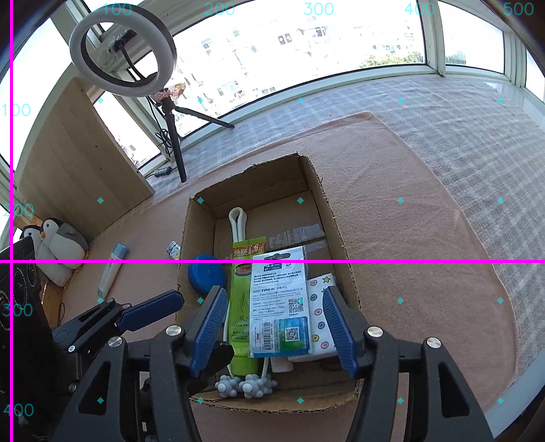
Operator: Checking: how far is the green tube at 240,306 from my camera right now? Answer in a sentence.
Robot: That's 0.215 metres.
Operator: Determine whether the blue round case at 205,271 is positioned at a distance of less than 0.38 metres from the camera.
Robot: Yes.
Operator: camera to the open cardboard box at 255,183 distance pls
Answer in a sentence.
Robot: That's 0.278 metres.
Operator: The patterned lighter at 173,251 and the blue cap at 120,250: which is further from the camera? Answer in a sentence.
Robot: That would be the blue cap.
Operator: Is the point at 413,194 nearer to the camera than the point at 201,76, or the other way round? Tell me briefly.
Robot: The point at 413,194, I think.
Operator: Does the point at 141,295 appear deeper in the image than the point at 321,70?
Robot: No.
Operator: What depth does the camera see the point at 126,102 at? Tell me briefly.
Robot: 0.342 metres.
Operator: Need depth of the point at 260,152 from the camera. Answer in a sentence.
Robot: I'd say 0.383 metres.
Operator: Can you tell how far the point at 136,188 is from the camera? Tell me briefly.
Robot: Approximately 0.455 metres.
